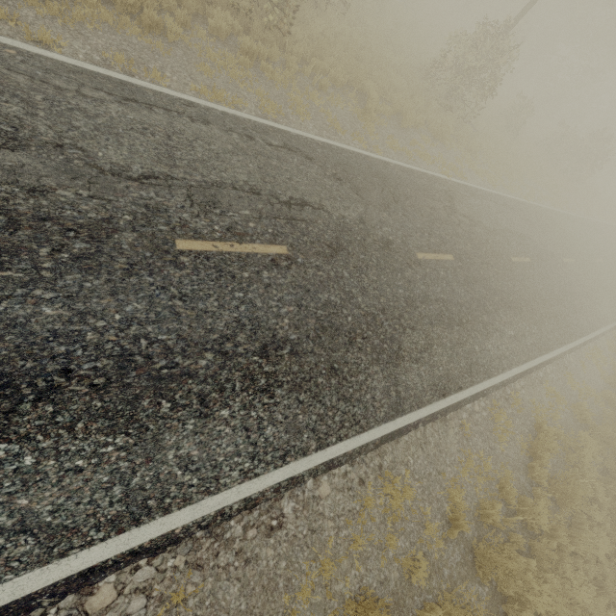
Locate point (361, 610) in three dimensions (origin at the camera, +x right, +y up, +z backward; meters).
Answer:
(0.69, -3.93, -3.99)

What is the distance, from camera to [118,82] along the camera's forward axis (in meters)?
5.56

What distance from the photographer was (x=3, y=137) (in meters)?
4.11

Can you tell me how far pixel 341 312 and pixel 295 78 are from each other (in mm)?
7590

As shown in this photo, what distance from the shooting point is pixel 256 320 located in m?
4.98

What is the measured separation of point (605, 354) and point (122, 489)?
18445mm

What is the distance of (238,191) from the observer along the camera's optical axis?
19.3 feet

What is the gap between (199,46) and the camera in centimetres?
731

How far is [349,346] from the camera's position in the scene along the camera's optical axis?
5.83 meters

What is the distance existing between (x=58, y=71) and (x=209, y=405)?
19.3ft

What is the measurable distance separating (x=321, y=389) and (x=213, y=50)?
8560 millimetres

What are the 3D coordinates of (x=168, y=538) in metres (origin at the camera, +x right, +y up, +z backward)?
(-1.58, -2.62, -3.50)

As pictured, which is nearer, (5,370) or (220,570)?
(5,370)

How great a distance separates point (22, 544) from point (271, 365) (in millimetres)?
3160

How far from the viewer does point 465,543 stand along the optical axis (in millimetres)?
5727

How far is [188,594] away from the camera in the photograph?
11.4 feet

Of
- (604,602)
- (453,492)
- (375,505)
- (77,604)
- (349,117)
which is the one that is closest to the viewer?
(77,604)

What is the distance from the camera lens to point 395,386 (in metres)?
6.09

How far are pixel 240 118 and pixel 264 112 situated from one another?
1.00m

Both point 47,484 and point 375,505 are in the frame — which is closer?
point 47,484

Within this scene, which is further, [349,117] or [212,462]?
[349,117]

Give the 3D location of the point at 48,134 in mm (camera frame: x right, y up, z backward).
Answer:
(-3740, 2505, -4441)

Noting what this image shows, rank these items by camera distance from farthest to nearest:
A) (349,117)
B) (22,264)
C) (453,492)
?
(349,117), (453,492), (22,264)
